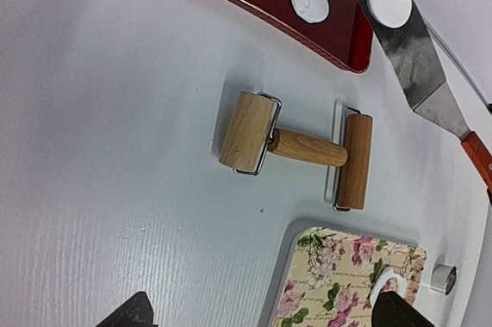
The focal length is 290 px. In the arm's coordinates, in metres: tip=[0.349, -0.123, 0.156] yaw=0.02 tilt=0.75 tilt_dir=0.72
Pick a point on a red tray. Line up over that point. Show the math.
Red tray: at (344, 33)
Where the gripper would land: (158, 228)
Offset right in the picture ≈ 0.213 m
Offset up in the picture ≈ 0.213 m
Picture right, in the arm's axes = (cos(yaw), sin(yaw)) = (cos(0.02), sin(0.02)) = (1.000, 0.020)
Picture up, in the arm's axes = (-sin(yaw), cos(yaw)) = (-0.020, 1.000)
Move = offset right × picture right + offset up × picture up = 0.213 × (1.000, 0.020) + 0.213 × (-0.020, 1.000) = (0.209, 0.217) m
New position = tip + move = (0.349, -0.123) + (0.209, 0.217) = (0.558, 0.094) m
Distance to move = √(0.209² + 0.217²) = 0.301 m
Lined up before moving (within 0.02 m)? 0.301 ≥ 0.02, so no
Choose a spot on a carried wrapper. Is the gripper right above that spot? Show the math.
Carried wrapper: at (389, 0)
Where the gripper would land: (158, 228)
Offset right in the picture ≈ 0.175 m
Offset up in the picture ≈ 0.207 m
Picture right, in the arm's axes = (cos(yaw), sin(yaw)) = (cos(0.02), sin(0.02)) = (1.000, 0.020)
Picture up, in the arm's axes = (-sin(yaw), cos(yaw)) = (-0.020, 1.000)
Move = offset right × picture right + offset up × picture up = 0.175 × (1.000, 0.020) + 0.207 × (-0.020, 1.000) = (0.171, 0.210) m
New position = tip + move = (0.349, -0.123) + (0.171, 0.210) = (0.520, 0.087) m
Distance to move = √(0.171² + 0.210²) = 0.271 m
Lined up (within 0.02 m)? 0.271 ≥ 0.02, so no
